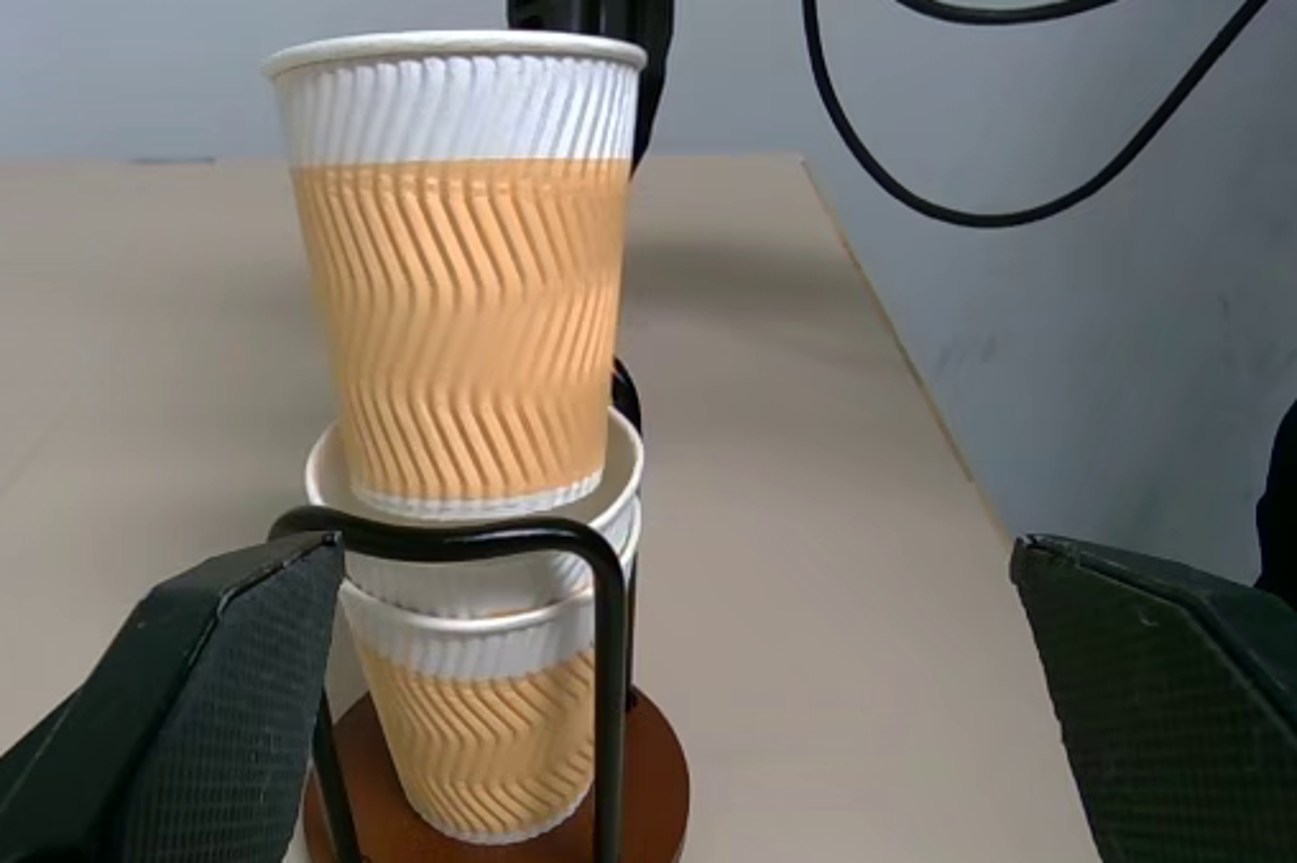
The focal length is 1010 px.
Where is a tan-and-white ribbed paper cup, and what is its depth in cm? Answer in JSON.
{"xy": [455, 159], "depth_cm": 16.0}
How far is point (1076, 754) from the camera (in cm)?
9.1
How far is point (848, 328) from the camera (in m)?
0.495
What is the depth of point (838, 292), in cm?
52.5
